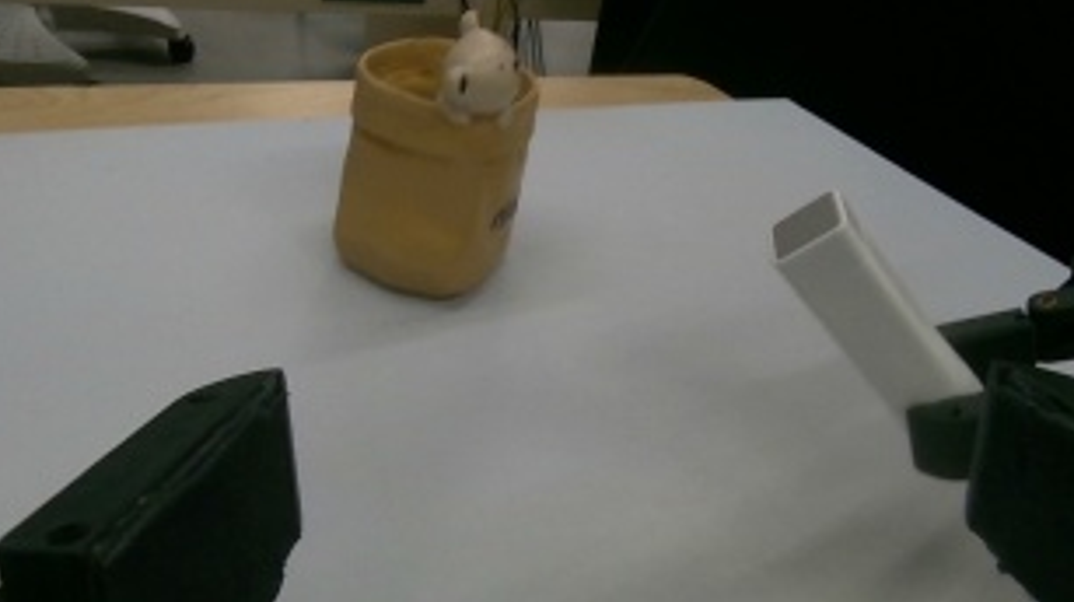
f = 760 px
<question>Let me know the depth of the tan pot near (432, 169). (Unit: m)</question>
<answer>Roughly 0.27 meters from the viewpoint.</answer>
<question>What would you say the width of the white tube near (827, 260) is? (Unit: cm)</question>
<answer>2 centimeters</answer>
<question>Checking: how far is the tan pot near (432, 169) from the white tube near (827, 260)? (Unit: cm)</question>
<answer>My estimate is 15 centimeters.</answer>
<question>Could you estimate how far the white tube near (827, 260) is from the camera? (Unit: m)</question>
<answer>I'd estimate 0.18 meters.</answer>
